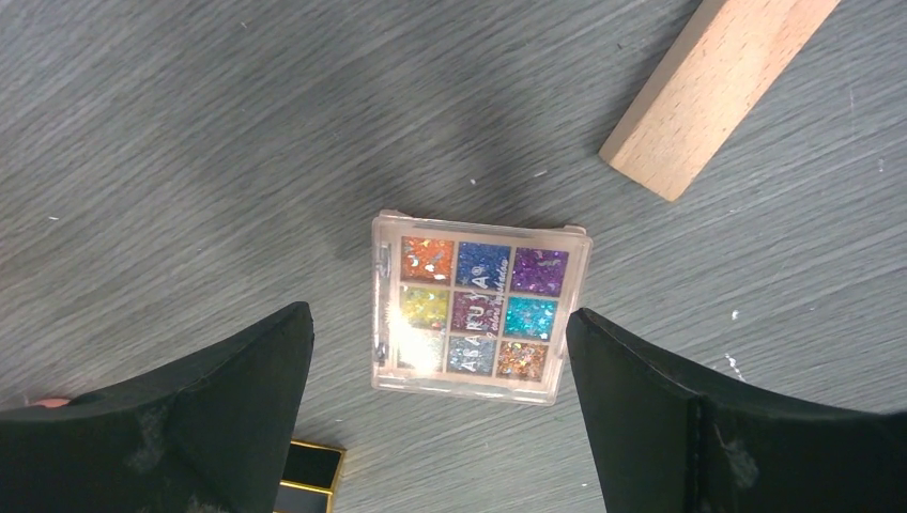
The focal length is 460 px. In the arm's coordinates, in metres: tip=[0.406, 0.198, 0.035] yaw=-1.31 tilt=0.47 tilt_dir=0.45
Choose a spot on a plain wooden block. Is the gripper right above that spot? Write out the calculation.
Plain wooden block: pixel (744, 36)
Spot straight below the gripper: (443, 294)
Error right in the picture ≈ 0.078 m
Error up in the picture ≈ 0.082 m
Picture right, in the arm's axes = (cos(yaw), sin(yaw)) = (cos(-1.31), sin(-1.31)) = (0.258, -0.966)
Picture up, in the arm's axes = (-sin(yaw), cos(yaw)) = (0.966, 0.258)
Move = error right × picture right + error up × picture up = 0.078 × (0.258, -0.966) + 0.082 × (0.966, 0.258) = (0.099, -0.054) m
New position = tip + move = (0.406, 0.198) + (0.099, -0.054) = (0.505, 0.144) m
Length of the move = √(0.099² + (-0.054)²) = 0.113 m
Lined up (within 0.02 m)? 0.113 ≥ 0.02, so no
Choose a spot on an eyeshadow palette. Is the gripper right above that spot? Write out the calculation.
Eyeshadow palette: pixel (477, 282)
Spot straight below the gripper: (443, 294)
Error right in the picture ≈ 0.012 m
Error up in the picture ≈ 0.005 m
Picture right, in the arm's axes = (cos(yaw), sin(yaw)) = (cos(-1.31), sin(-1.31)) = (0.258, -0.966)
Picture up, in the arm's axes = (-sin(yaw), cos(yaw)) = (0.966, 0.258)
Move = error right × picture right + error up × picture up = 0.012 × (0.258, -0.966) + 0.005 × (0.966, 0.258) = (0.008, -0.010) m
New position = tip + move = (0.406, 0.198) + (0.008, -0.010) = (0.414, 0.188) m
Length of the move = √(0.008² + (-0.010)²) = 0.013 m
Lined up (within 0.02 m)? 0.013 < 0.02, so yes
